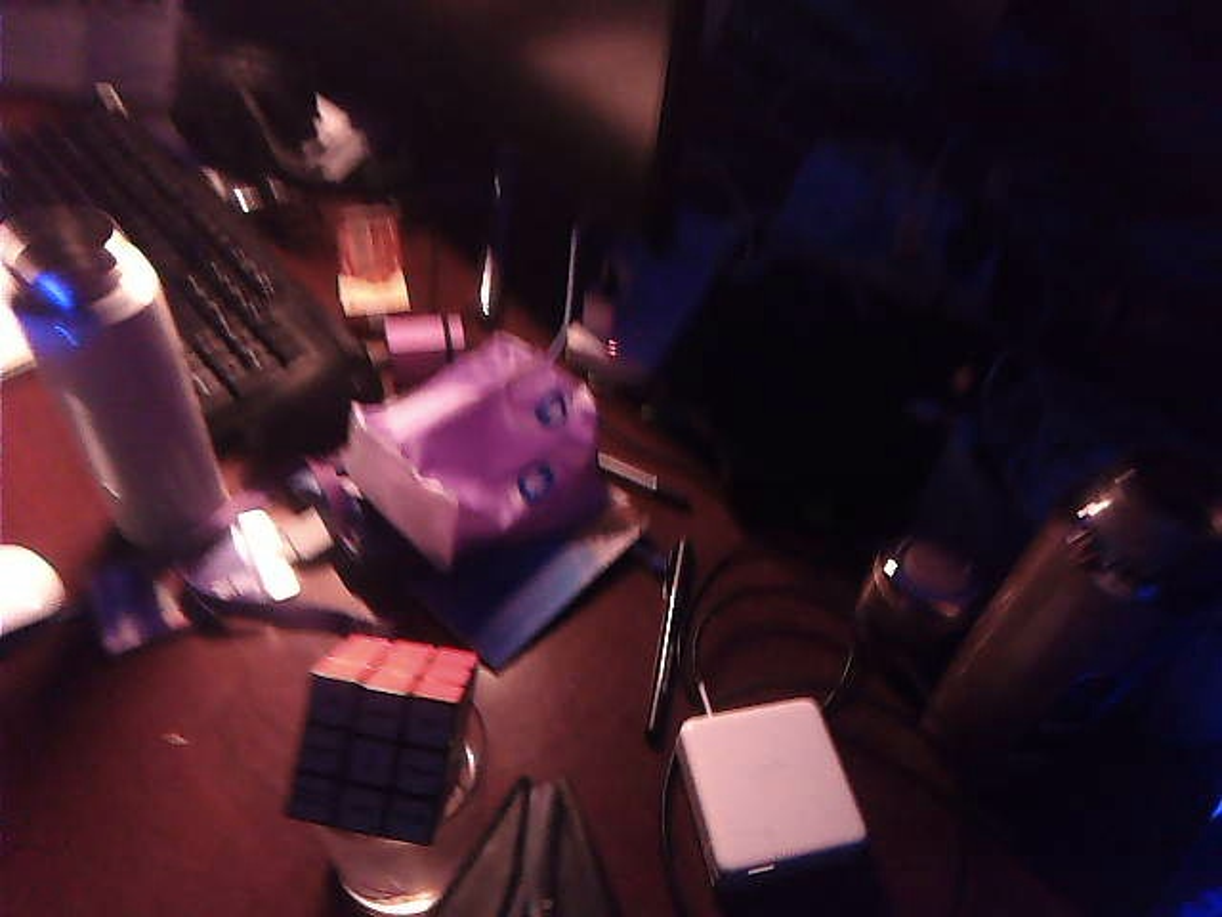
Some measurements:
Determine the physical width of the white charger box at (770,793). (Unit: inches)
3.2 inches

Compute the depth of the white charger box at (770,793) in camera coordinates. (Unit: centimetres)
44.0 centimetres

